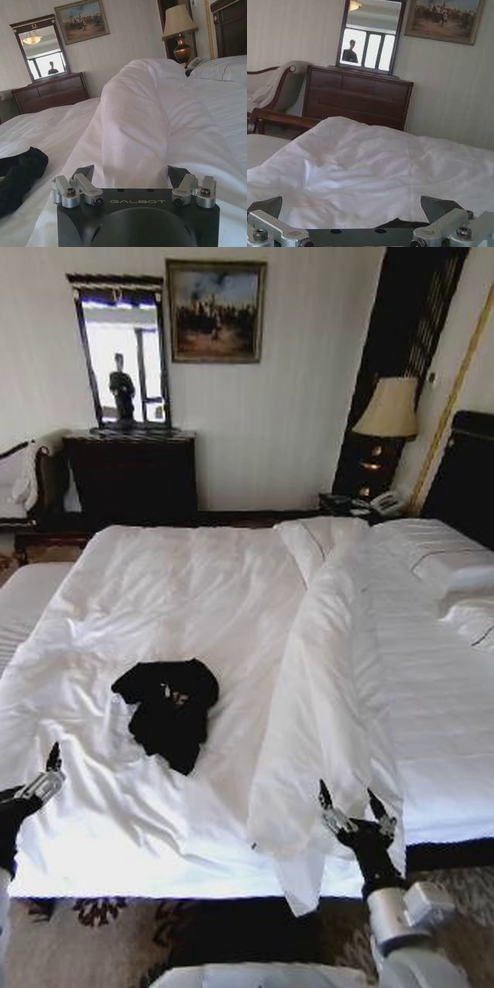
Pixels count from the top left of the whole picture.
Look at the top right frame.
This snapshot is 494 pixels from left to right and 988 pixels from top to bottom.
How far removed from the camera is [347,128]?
161.5 cm

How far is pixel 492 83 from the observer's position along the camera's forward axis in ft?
11.987

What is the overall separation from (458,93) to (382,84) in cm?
99.4

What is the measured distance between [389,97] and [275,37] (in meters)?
1.624

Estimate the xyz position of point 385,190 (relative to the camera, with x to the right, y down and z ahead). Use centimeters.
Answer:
(4.2, 20.0, 90.8)

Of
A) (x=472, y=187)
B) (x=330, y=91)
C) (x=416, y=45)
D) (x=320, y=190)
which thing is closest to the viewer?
(x=320, y=190)

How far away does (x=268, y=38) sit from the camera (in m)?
3.670

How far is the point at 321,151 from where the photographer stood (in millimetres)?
1136

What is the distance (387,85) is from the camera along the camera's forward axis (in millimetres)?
3257

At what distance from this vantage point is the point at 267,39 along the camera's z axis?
367.5cm

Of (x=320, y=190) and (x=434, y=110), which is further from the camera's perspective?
(x=434, y=110)

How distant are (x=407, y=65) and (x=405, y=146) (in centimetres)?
237.3

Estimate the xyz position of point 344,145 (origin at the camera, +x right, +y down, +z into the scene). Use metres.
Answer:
(-0.115, 0.098, 1.308)

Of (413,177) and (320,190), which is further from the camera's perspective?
(413,177)

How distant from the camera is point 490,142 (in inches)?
148.34

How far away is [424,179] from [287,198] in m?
0.510

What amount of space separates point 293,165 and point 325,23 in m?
3.044

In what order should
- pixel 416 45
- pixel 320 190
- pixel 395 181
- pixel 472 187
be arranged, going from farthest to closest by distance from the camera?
pixel 416 45, pixel 472 187, pixel 395 181, pixel 320 190

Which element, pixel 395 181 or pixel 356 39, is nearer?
pixel 395 181

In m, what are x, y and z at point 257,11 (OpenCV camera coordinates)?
(-1.380, -1.364, 3.620)

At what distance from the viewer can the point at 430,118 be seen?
3.755 meters

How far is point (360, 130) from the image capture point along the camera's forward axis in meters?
1.621

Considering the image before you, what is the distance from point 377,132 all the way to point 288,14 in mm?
2617
